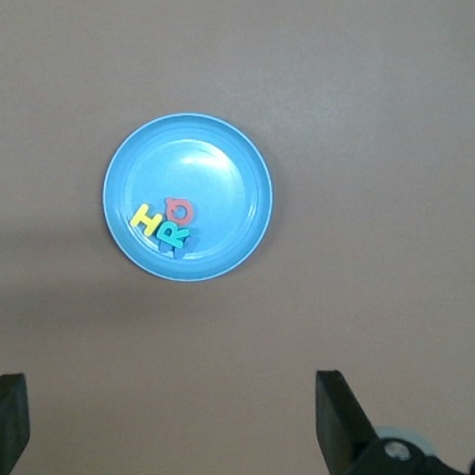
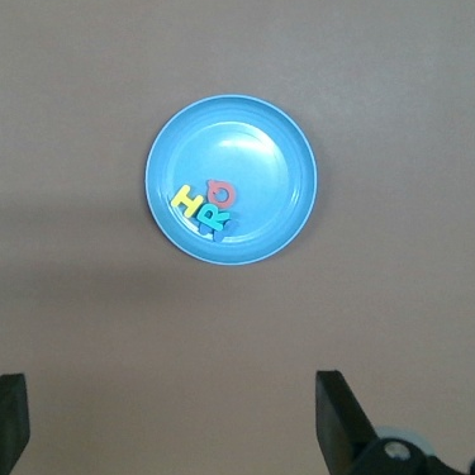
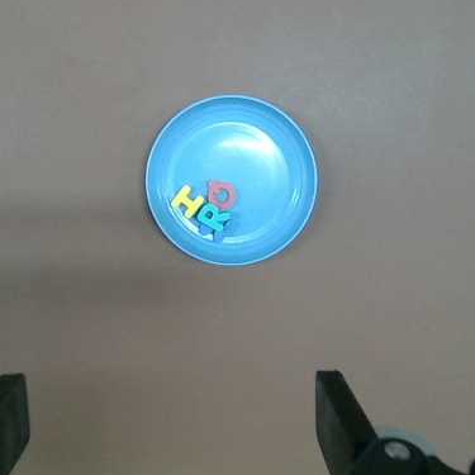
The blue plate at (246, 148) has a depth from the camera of 0.579 m.
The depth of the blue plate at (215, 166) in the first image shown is 0.588 m.
